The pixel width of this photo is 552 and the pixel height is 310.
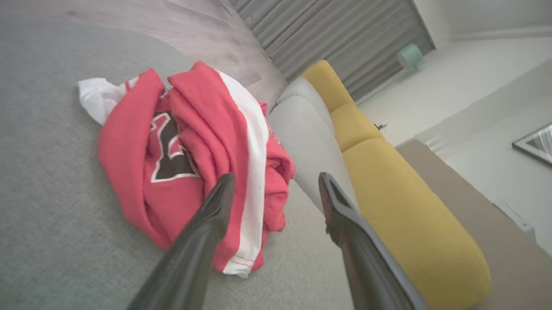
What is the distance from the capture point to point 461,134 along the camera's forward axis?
1.72 m

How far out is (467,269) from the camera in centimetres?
66.7

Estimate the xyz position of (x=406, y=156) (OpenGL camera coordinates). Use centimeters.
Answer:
(105.4, 6.9, -169.6)

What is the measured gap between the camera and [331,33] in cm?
316.3

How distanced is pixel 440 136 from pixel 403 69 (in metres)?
2.06

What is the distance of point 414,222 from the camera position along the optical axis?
0.84 meters

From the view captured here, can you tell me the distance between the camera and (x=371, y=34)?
310.3 centimetres

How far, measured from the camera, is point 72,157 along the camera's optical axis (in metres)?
0.15

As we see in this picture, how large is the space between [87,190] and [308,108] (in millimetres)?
1331

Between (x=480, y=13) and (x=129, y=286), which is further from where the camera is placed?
(x=480, y=13)

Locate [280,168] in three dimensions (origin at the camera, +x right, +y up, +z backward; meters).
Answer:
(0.004, -0.005, -0.239)

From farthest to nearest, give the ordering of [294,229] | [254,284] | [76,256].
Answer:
[294,229] → [254,284] → [76,256]

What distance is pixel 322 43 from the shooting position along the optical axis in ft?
10.64

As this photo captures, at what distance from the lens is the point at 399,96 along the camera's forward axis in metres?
2.61

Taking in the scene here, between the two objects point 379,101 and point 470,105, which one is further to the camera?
point 379,101

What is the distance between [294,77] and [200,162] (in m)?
3.68

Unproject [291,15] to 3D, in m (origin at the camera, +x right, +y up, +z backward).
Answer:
(0.229, 2.251, -3.109)

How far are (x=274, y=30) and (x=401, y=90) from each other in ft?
6.79

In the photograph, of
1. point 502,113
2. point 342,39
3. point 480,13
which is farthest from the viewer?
point 342,39

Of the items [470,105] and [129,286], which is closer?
[129,286]

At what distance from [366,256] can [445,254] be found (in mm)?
867

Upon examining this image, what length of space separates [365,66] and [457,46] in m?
1.17

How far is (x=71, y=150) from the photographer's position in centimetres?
15.2
